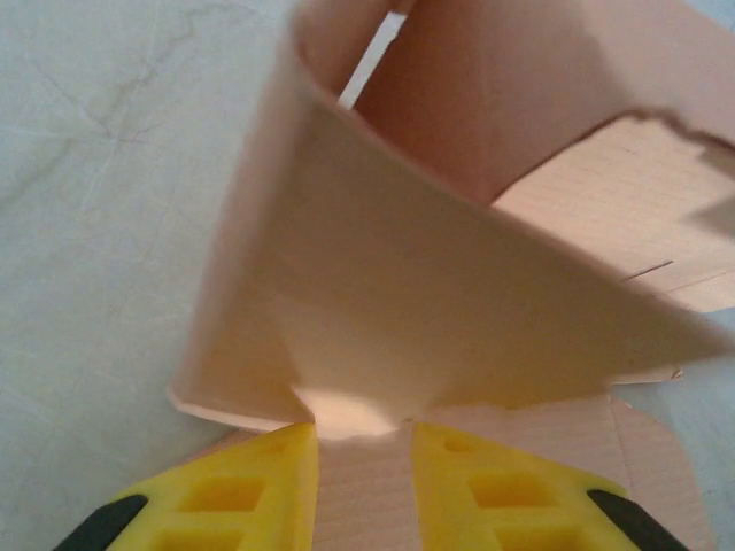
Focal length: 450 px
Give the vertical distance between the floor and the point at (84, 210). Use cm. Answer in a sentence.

It's 0.0 cm up.

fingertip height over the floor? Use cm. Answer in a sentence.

The drop is 3.2 cm.

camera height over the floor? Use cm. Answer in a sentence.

The camera is at 12.0 cm.

